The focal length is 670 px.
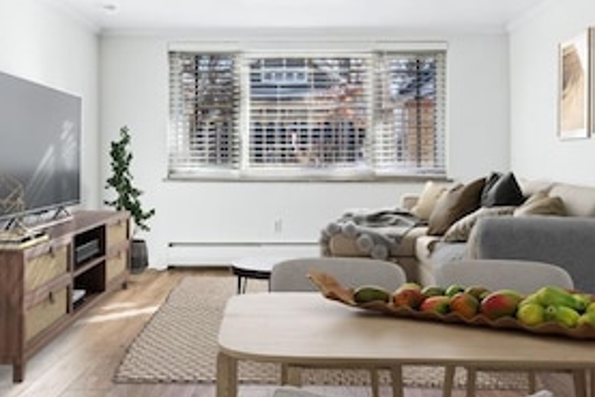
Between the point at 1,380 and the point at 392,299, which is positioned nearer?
the point at 392,299

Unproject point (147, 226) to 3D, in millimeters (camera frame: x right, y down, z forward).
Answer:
(-1475, 265, 6489)

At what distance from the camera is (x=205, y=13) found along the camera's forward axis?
557 centimetres

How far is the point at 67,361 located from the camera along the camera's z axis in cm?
361

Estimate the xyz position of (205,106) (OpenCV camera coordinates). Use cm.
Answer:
(-92, -92, 656)

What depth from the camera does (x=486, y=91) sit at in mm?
6584

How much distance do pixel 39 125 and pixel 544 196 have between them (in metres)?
3.21

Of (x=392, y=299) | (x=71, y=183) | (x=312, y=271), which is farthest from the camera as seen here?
(x=71, y=183)

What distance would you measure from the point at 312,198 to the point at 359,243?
5.53 feet

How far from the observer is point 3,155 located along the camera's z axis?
369cm

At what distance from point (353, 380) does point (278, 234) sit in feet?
10.7

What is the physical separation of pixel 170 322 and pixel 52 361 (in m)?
0.97

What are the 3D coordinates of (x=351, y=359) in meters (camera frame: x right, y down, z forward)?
(0.12, 0.36, 1.54)

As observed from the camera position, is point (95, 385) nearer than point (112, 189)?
Yes

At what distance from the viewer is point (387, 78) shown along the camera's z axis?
21.8 feet

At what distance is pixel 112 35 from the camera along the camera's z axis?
6.35 metres

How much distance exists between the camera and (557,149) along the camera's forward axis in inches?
211

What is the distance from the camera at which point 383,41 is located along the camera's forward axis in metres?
6.53

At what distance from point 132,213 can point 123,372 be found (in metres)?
2.87

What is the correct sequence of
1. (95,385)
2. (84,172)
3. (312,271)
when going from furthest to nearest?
(84,172) → (95,385) → (312,271)

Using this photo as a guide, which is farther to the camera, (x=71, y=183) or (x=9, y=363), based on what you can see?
(x=71, y=183)

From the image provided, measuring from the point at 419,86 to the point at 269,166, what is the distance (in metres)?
1.67

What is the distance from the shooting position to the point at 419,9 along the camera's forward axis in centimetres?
556
